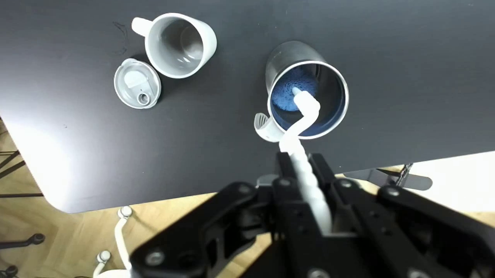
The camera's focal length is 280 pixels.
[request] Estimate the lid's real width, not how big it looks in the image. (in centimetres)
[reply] 9.0cm or so.
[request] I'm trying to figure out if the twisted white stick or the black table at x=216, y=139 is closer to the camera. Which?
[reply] The twisted white stick is closer.
